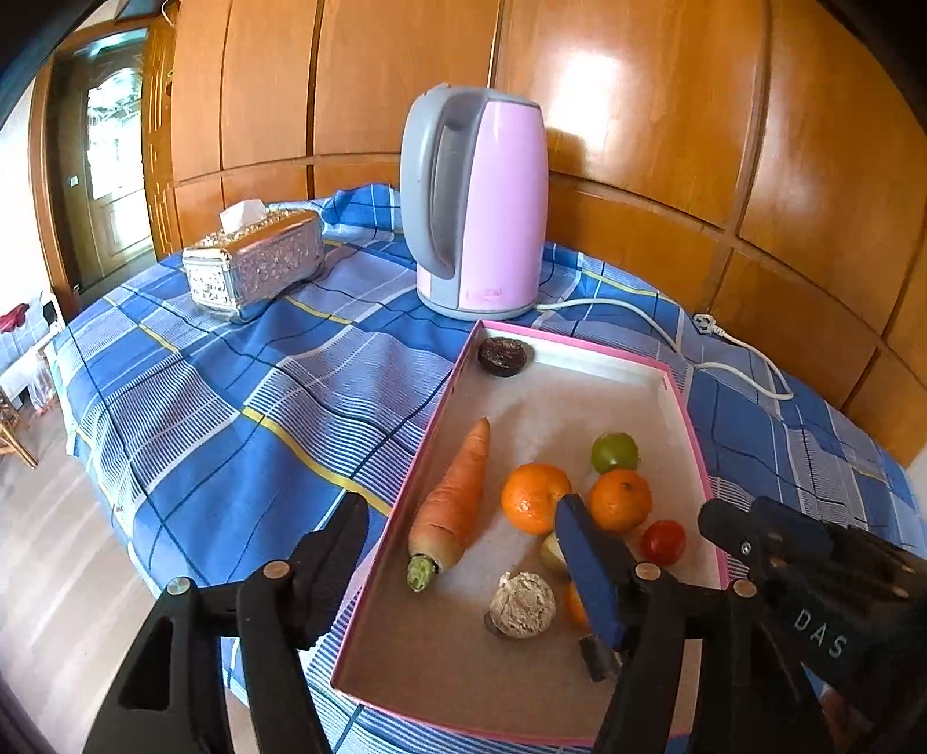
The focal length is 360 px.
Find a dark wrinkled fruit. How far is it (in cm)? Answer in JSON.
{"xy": [503, 356], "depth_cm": 29.4}
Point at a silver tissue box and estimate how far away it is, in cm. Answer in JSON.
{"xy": [255, 263], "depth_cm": 33.9}
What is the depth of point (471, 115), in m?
0.234
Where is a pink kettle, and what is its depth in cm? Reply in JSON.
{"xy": [481, 203], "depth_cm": 29.0}
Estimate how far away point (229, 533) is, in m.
0.171
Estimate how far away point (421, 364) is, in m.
0.310
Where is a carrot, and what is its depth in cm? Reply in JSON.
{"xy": [454, 504], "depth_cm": 17.7}
